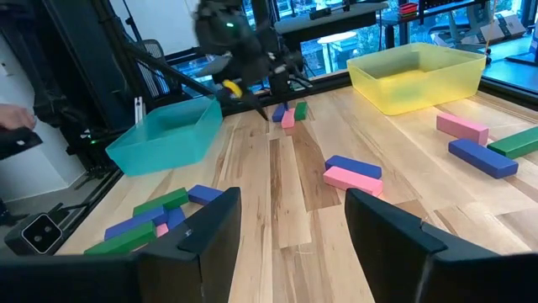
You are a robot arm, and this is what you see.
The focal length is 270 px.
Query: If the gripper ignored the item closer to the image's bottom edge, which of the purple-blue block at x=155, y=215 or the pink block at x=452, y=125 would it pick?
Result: The pink block
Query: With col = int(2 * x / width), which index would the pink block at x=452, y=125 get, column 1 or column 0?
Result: Column 1
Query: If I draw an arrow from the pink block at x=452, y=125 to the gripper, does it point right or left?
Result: Left
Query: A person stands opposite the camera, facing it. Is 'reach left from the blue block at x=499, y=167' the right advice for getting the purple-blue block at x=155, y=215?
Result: No
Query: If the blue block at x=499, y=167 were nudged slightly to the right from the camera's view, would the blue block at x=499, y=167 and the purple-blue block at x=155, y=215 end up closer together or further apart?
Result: Further apart
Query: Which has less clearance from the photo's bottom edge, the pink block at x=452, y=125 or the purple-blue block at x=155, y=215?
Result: The purple-blue block
